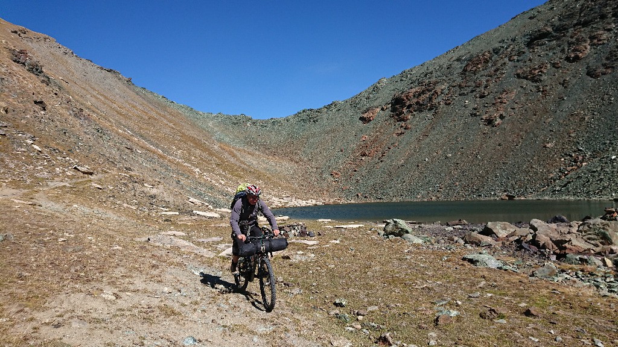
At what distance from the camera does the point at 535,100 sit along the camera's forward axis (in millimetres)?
74000

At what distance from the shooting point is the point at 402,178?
78625 millimetres

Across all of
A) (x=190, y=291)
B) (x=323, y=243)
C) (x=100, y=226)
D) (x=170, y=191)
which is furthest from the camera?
(x=170, y=191)

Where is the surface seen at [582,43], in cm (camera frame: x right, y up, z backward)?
(6241, 2986, -7600)

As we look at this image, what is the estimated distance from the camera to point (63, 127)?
31.2 m

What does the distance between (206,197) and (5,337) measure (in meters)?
37.2

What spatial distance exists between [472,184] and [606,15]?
5382cm

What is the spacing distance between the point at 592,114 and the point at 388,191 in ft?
132

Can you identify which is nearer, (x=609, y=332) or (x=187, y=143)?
(x=609, y=332)

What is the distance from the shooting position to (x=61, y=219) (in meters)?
14.3

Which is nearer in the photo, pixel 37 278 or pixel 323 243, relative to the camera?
pixel 37 278

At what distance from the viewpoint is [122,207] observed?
2328cm

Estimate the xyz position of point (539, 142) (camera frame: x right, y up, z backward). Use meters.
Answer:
(44.64, 6.01, -64.31)

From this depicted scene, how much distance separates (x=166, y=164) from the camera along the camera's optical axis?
165 feet

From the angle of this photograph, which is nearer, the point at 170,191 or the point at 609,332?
the point at 609,332

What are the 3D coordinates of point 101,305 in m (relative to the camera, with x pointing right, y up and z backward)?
(-4.27, -2.72, -6.83)

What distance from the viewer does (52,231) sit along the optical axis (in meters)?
11.9

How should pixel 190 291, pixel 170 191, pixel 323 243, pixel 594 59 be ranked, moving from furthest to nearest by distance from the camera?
pixel 594 59 > pixel 170 191 > pixel 323 243 > pixel 190 291

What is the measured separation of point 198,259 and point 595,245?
19.7 m

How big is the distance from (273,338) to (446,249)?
13547 millimetres

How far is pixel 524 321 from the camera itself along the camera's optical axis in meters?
8.48

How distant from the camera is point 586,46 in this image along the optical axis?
74.5 metres

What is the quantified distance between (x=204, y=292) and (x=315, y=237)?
1298 centimetres
